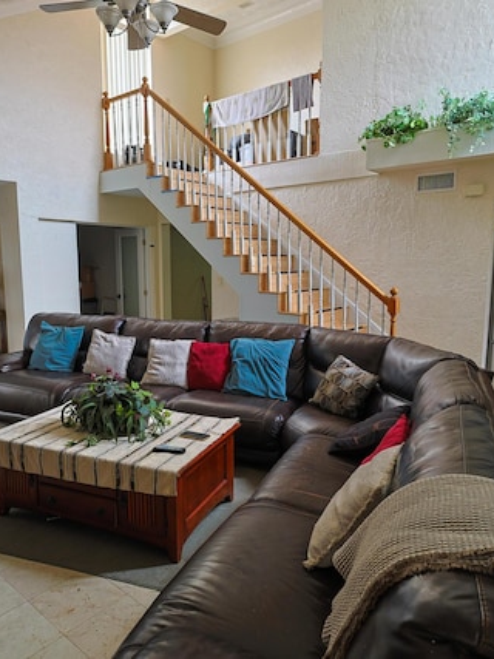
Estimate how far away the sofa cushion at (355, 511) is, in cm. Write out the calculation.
Edge pixels: (401, 445), (305, 568)
Real size ≈ 47.6 cm
Apparent size = √((401 − 305)² + (568 − 445)²) = 156 px
Focal length ≈ 480 px
Distance from the camera = focal length × real size / apparent size = 480 × 47.6 / 156 = 146.5 cm
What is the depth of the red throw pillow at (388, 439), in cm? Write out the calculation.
Edge pixels: (407, 413), (363, 465)
Real size ≈ 29.5 cm
Apparent size = √((407 − 363)² + (465 − 413)²) = 68 px
Distance from the camera = focal length × real size / apparent size = 480 × 29.5 / 68 = 208.2 cm
